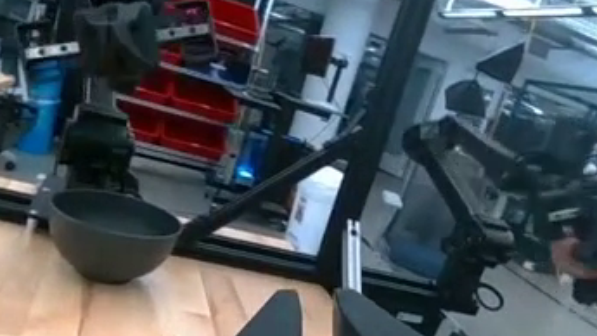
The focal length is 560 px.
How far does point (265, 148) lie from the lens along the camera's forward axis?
148.63 inches

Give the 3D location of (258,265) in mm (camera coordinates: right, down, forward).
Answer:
(-58, 142, 801)

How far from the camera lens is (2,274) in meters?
0.549

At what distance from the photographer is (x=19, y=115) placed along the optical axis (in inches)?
96.93

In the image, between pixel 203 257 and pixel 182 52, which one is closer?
pixel 182 52

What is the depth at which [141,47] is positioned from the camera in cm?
51.6

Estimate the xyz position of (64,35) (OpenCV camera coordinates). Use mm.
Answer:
(-222, -125, 532)

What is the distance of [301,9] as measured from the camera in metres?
4.716

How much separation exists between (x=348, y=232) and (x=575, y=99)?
454.6 cm

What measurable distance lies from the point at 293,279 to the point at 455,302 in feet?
0.914

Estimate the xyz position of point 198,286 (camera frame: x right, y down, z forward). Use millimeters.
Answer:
(-125, 147, 681)

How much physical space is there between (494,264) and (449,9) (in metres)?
4.528

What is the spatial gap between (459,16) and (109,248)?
16.227ft

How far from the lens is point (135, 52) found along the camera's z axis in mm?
505

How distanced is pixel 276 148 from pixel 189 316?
10.370 feet

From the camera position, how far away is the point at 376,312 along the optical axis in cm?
9.1

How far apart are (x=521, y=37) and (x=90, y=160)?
4954 millimetres

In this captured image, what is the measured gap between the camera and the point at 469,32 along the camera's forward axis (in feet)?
16.570

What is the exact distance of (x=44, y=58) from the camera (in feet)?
1.736
